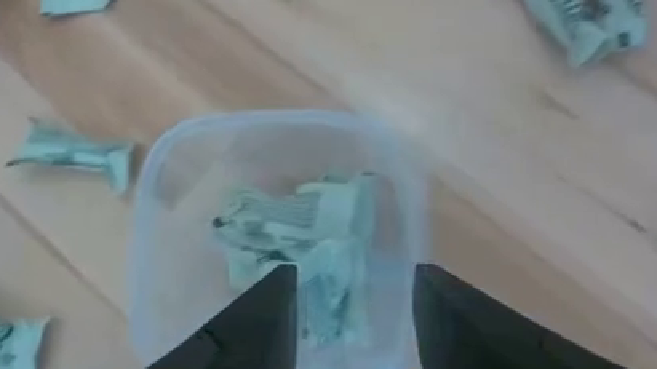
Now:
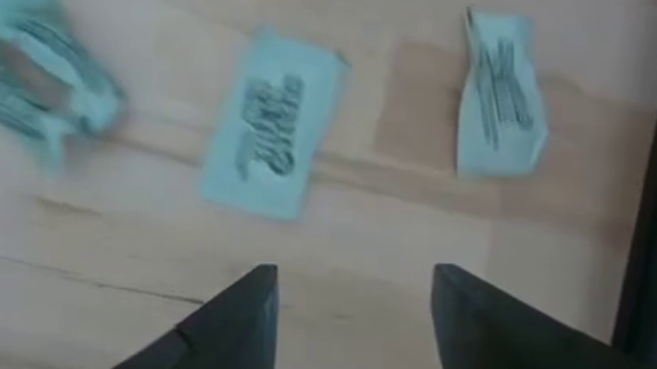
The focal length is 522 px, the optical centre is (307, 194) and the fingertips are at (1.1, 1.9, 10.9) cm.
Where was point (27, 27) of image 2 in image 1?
out of view
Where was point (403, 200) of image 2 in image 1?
out of view
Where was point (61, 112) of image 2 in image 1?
[602, 24]
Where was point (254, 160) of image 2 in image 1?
out of view
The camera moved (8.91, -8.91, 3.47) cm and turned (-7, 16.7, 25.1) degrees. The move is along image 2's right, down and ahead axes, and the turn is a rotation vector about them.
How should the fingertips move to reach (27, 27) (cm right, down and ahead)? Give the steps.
Match in image 1: out of view, so can't triangulate
Depth by eye ≈ 16.2 cm
Right of the camera = (x - centre x) * depth / focal length = (27 - 307) * 16.2 / 522 = -8.7 cm
Down from the camera = (y - centre y) * depth / focal length = (27 - 194) * 16.2 / 522 = -5.2 cm
Offset = (right, down, depth) - fingertips = (-8.7, -5.2, 16.2) - (1.1, 1.9, 10.9) = (-9.8, -7.1, 5.3) cm
Between the fingers? no
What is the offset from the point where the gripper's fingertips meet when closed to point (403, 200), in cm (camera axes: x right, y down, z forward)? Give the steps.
Match in image 1: out of view, so can't triangulate
Depth by eye ≈ 18.8 cm
Right of the camera = (x - centre x) * depth / focal length = (403 - 307) * 18.8 / 522 = 3.5 cm
Down from the camera = (y - centre y) * depth / focal length = (200 - 194) * 18.8 / 522 = 0.2 cm
Offset = (right, down, depth) - fingertips = (3.5, 0.2, 18.8) - (1.1, 1.9, 10.9) = (2.4, -1.7, 7.9) cm
Between the fingers? no
